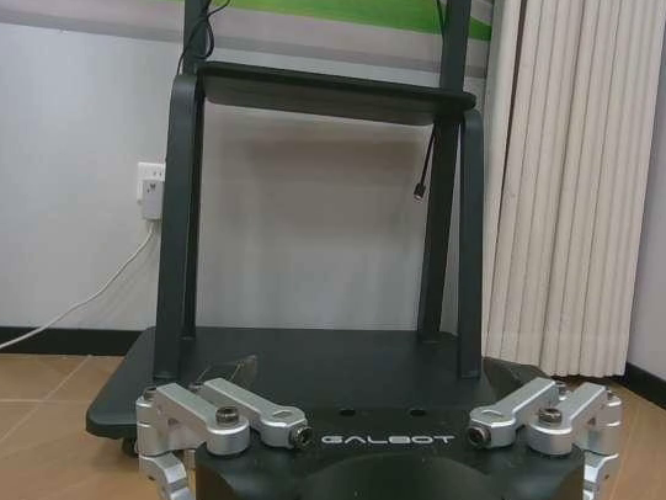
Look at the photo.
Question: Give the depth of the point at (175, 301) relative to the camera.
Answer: 0.784 m.

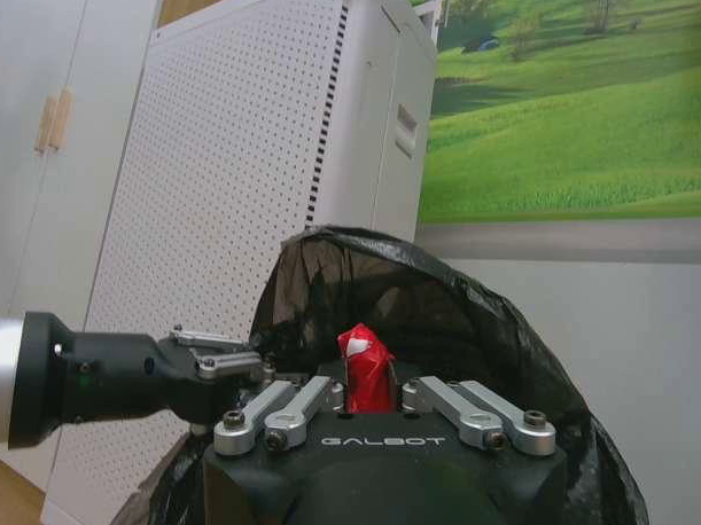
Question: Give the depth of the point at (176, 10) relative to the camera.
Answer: 1.085 m.

